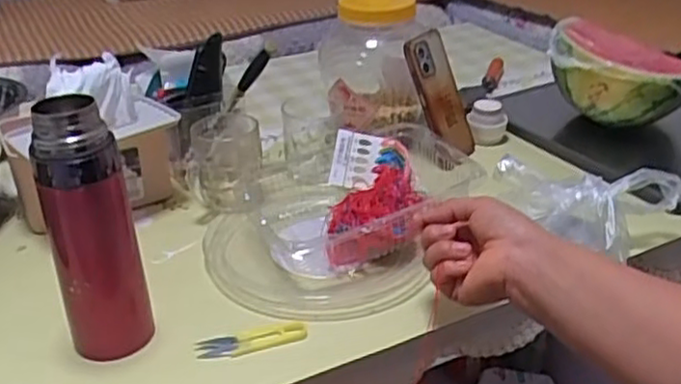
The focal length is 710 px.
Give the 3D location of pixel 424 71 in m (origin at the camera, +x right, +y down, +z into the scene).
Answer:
(0.105, -0.150, 0.885)

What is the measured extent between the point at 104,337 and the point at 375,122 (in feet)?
1.520

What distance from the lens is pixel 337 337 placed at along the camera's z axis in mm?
615

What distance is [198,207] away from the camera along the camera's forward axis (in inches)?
31.70

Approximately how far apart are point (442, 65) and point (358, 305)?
1.264 ft

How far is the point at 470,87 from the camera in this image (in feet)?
3.839

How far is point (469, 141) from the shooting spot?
37.14 inches

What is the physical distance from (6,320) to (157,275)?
0.139 m

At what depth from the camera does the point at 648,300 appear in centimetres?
49.8

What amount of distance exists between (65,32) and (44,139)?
4.481ft

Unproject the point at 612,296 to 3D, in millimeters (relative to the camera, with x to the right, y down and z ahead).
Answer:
(193, 74, 504)

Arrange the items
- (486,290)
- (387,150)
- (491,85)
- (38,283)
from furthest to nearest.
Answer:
(491,85) > (387,150) > (38,283) > (486,290)

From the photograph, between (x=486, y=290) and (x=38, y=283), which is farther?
(x=38, y=283)

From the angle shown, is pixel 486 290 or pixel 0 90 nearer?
pixel 486 290

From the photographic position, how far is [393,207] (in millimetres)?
718

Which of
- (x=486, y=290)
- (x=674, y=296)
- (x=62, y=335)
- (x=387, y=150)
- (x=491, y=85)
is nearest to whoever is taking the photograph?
(x=674, y=296)

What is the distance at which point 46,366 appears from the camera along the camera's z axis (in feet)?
1.968

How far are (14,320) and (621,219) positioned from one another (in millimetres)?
588

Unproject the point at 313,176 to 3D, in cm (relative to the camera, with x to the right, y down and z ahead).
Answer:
(-3.2, -1.9, 85.8)

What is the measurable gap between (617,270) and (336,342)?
0.775 feet

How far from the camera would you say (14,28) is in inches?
69.59

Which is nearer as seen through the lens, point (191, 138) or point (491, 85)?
point (191, 138)

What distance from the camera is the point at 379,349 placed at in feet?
1.977
